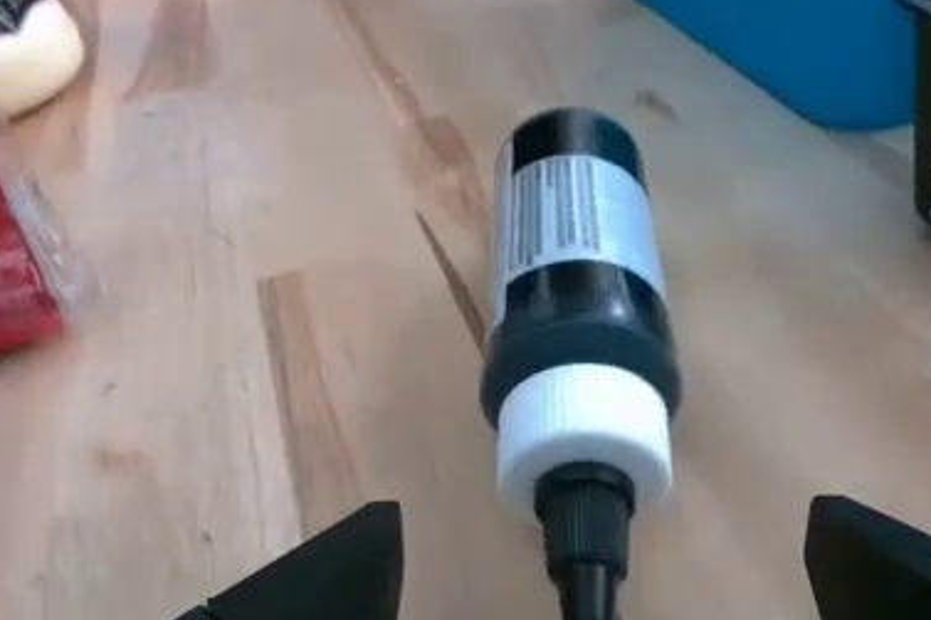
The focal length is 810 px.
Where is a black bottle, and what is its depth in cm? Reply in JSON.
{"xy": [579, 292], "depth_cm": 13.1}
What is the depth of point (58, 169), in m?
0.243
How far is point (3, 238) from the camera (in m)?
0.194
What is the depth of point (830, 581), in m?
0.101
